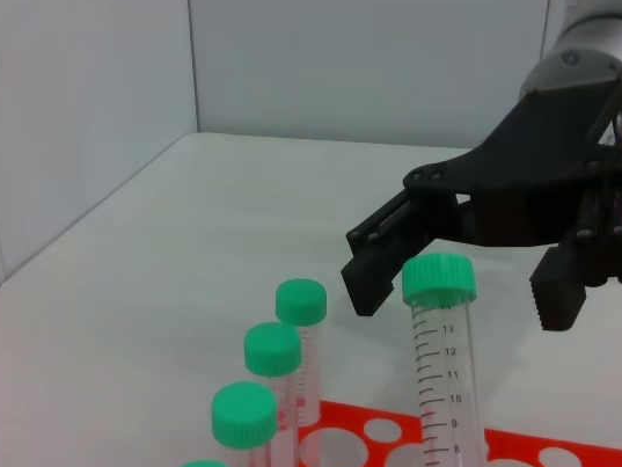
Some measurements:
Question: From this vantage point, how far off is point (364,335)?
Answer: 18.0 in

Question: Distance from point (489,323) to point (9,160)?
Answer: 13.8 in

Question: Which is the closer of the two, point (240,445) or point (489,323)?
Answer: point (240,445)

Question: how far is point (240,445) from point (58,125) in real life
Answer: 16.0 in

